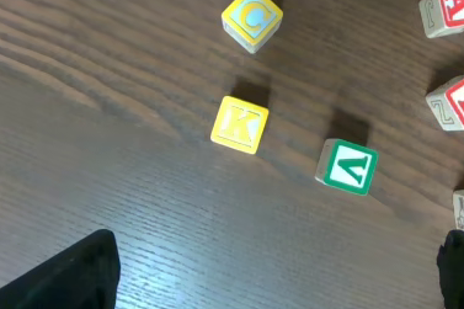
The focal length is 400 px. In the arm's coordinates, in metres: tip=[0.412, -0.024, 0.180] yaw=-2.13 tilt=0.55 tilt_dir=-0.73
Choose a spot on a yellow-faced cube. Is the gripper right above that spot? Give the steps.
Yellow-faced cube: at (252, 15)
Where the gripper would land: (246, 184)
Error right in the image ~ 0.001 m
Error up in the image ~ 0.110 m
Image right, in the arm's axes = (cos(yaw), sin(yaw)) = (cos(-2.13), sin(-2.13)) = (-0.531, -0.848)
Image up, in the arm's axes = (-sin(yaw), cos(yaw)) = (0.848, -0.531)
Move = error right * image right + error up * image up = 0.001 * (-0.531, -0.848) + 0.110 * (0.848, -0.531) = (0.093, -0.059) m
New position = tip + move = (0.412, -0.024) + (0.093, -0.059) = (0.505, -0.083) m
Length of the move = sqrt(0.093**2 + (-0.059)**2) = 0.110 m
Lined up (within 0.02 m)? 0.110 >= 0.02, so no
